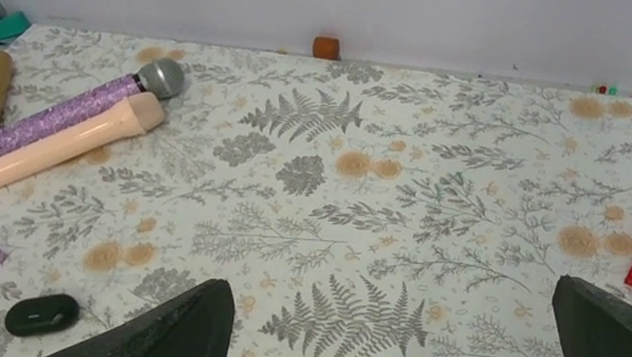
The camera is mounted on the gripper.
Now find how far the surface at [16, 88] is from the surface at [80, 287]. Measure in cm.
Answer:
Approx. 39.2 cm.
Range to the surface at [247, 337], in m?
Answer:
Approx. 0.543 m.
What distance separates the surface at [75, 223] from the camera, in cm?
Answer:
Approx. 68.0 cm.
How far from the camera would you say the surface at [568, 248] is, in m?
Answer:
Approx. 0.541 m.
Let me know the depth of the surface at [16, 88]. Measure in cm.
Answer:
Approx. 87.6 cm.
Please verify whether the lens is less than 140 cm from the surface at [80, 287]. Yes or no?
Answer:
Yes.
